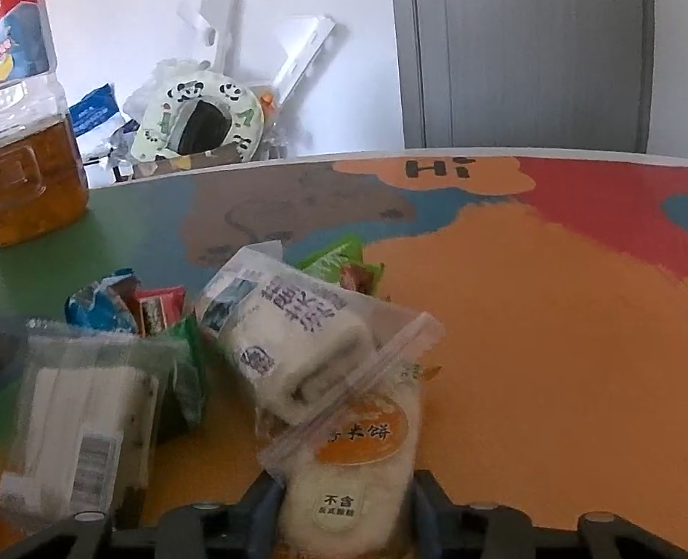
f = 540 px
Please estimate how far the table at 584,339 lies from the grey door at 519,11. Answer in m. Digits only.
Answer:
1.68
At what distance from the camera does point 617,150 appear (m)? Digits only.
Answer:
1.73
In this picture, how far from the camera is the table at 584,339 (m)? Digits only.
Answer:
0.22
Camera distance of point 185,99 (m)? Digits only.
Answer:
1.52
How much is the distance from point 75,339 to point 652,52 (m)? Digits only.
Answer:
1.93
checking depth order, point 436,93 or point 75,339 nearer the camera?
Answer:
point 75,339
Give the depth of the grey door at 519,11 relative to the camera. Answer in m. Digits only.
Answer:
1.56
